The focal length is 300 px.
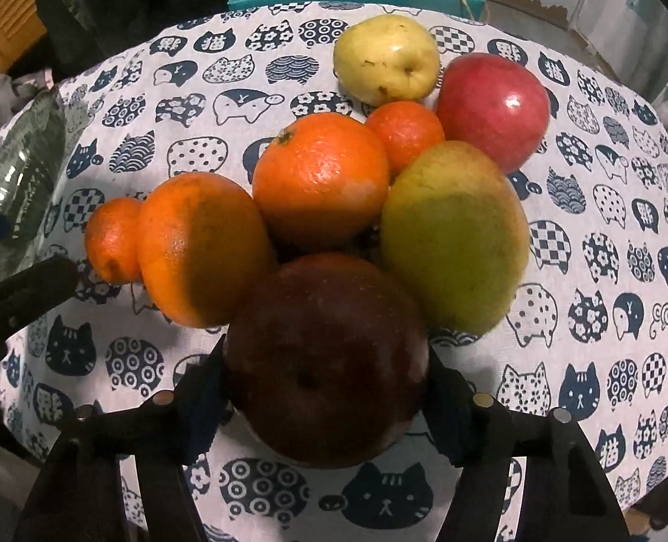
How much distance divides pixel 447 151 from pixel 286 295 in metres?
0.078

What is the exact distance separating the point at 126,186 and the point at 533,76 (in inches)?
9.88

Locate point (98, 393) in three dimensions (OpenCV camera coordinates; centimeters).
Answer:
(-13.7, 7.3, 12.1)

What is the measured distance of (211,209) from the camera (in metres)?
0.094

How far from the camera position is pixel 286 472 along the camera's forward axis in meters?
0.110

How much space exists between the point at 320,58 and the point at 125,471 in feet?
1.010

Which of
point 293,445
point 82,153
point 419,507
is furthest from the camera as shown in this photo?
point 82,153

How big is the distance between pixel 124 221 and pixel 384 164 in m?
0.121

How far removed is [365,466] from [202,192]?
5.15 inches

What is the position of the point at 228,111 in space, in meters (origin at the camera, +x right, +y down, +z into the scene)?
(-0.071, -0.109, 0.171)

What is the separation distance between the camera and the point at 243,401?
0.082 metres

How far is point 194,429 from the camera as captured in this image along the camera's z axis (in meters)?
0.064

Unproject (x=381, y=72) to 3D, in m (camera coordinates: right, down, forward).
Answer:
(0.025, -0.101, 0.124)

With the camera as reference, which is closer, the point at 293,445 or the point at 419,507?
the point at 293,445

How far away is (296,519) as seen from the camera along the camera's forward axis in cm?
9.6

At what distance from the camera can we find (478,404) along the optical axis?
0.071m

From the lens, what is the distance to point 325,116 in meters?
0.112

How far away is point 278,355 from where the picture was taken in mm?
77

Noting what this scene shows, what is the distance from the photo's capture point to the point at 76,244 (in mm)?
136

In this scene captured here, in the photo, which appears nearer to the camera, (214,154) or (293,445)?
(293,445)

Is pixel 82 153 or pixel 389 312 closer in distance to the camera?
pixel 389 312

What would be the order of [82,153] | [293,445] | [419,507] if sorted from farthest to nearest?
[82,153]
[419,507]
[293,445]

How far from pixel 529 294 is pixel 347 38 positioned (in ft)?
0.574
